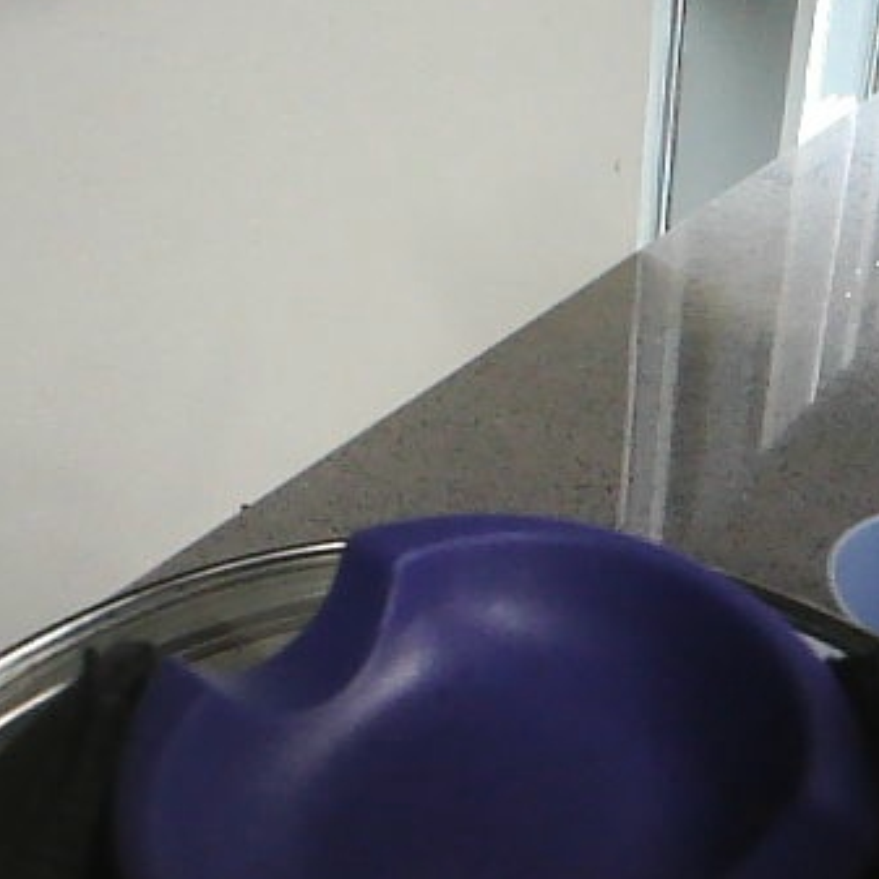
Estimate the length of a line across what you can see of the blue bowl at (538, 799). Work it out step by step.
Actual size ≈ 6.1 cm
Edge pixels: (121, 785), (869, 785)
Size in the image = 869 - 121 = 748 px
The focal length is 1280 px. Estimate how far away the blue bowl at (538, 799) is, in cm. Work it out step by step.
Depth = focal length · actual size / size in the image = 1280 · 6.1 / 748 = 10.4 cm
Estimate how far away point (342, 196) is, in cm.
56.3
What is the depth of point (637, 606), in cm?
12.5
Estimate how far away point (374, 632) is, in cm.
11.8
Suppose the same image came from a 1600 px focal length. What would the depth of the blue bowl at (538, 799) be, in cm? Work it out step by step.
Depth = focal length · actual size / size in the image = 1600 · 6.1 / 748 = 13.0 cm
